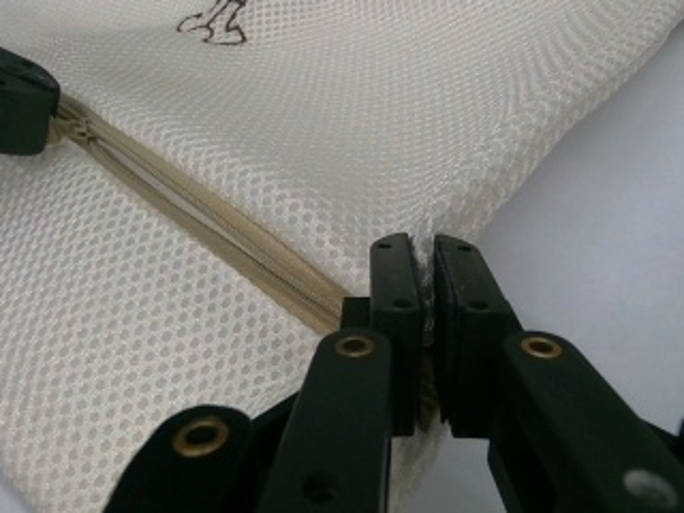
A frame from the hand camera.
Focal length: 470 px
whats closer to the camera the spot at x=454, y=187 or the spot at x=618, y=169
spot at x=454, y=187

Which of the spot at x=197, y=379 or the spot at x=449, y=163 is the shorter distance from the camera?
spot at x=197, y=379

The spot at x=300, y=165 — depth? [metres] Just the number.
0.154

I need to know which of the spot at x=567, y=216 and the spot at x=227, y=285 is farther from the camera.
spot at x=567, y=216

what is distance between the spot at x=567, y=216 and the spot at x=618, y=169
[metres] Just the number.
0.030

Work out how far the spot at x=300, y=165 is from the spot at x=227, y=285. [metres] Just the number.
0.052

